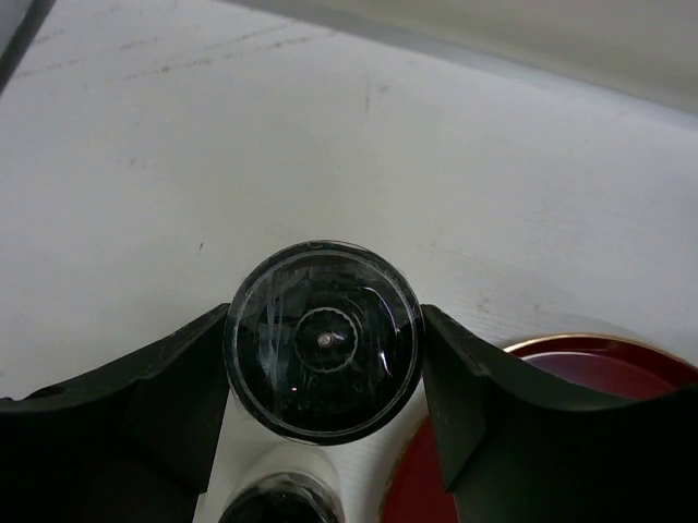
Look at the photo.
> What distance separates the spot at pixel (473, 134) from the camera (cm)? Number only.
36.2
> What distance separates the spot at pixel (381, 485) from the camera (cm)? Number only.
28.9
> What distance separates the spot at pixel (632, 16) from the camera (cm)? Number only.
33.2
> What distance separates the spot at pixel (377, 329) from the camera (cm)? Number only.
13.2
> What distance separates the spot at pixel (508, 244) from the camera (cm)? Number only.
33.8
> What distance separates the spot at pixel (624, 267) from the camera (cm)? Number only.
33.9
